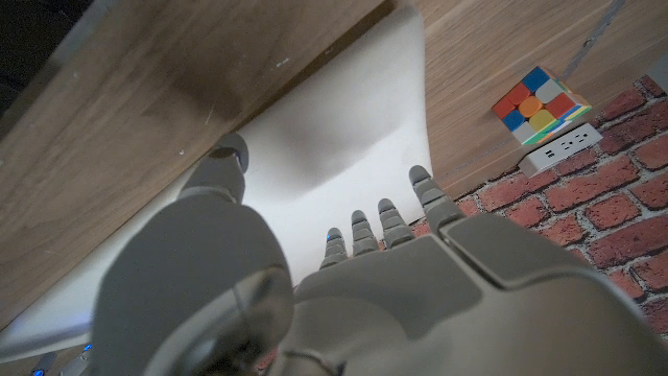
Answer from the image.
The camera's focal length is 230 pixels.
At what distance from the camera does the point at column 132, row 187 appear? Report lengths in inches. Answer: about 7 inches
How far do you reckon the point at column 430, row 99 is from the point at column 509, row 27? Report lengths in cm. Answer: about 7 centimetres
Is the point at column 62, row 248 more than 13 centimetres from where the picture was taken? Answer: yes
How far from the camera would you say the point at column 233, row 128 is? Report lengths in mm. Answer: about 163 millimetres
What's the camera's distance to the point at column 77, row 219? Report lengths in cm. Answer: about 18 centimetres
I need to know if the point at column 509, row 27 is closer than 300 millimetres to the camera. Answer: yes
